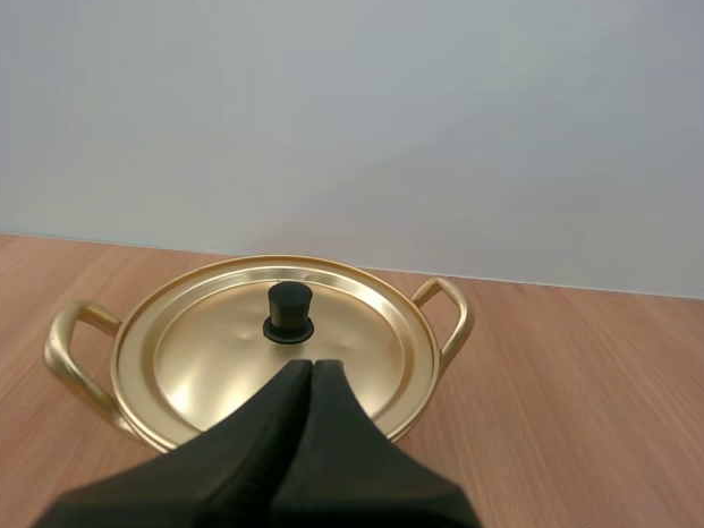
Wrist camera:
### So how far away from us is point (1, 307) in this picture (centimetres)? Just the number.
33.8

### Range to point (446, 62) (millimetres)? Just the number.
349

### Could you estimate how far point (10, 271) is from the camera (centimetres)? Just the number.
38.0

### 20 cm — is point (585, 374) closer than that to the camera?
no

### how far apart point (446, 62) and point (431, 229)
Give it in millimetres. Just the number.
149

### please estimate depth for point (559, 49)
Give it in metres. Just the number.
0.344

